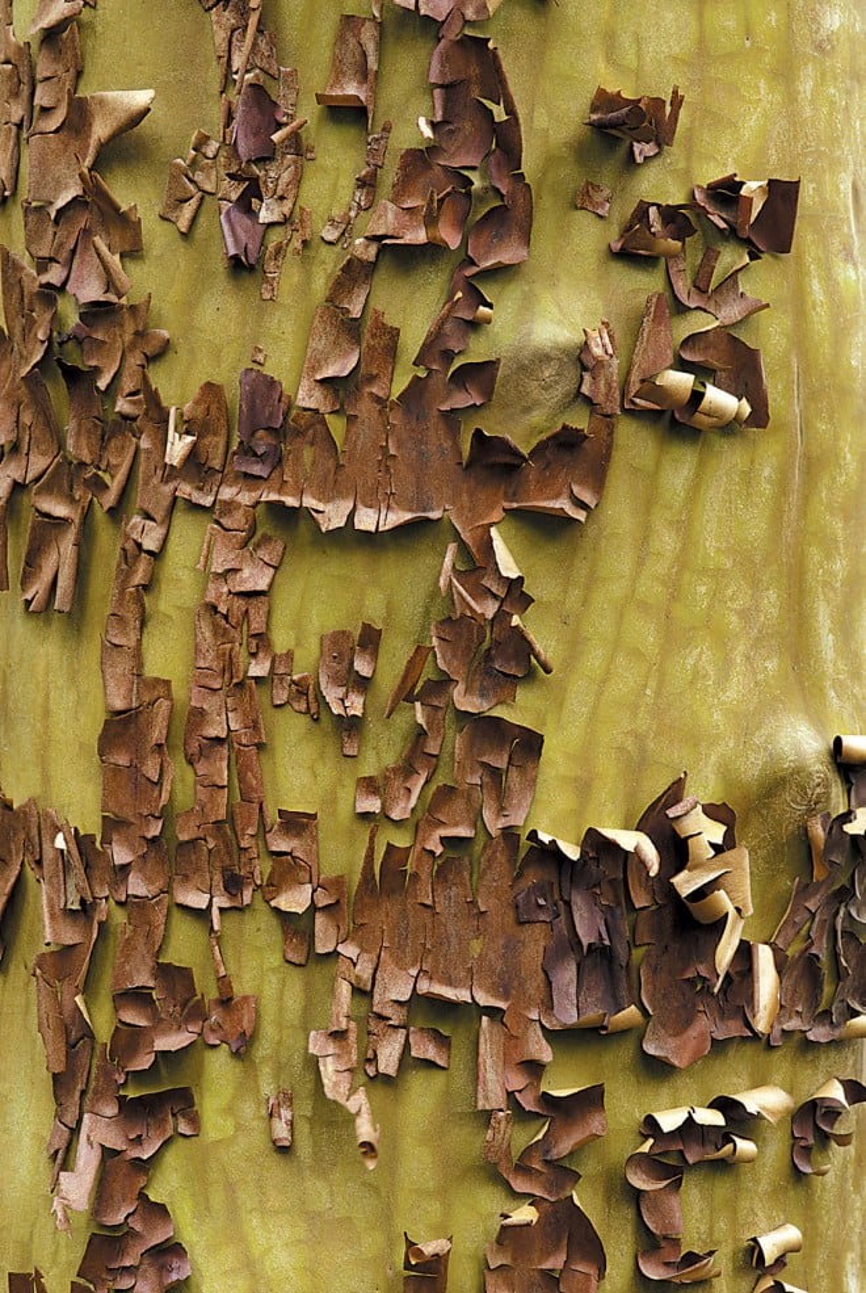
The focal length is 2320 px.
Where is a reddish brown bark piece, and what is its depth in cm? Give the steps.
Pixel: (684, 947)
Edge pixels: (668, 789), (697, 1057)
Apparent span = sqrt((697 - 668)^2 + (1057 - 789)^2) = 270 px
Actual span: about 8.5 cm
Distance from the camera = focal length * actual span / apparent span = 2320 * 8.5 / 270 = 73.0 cm
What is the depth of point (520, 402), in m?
0.72
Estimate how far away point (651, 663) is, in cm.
73.8
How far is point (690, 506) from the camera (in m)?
0.74
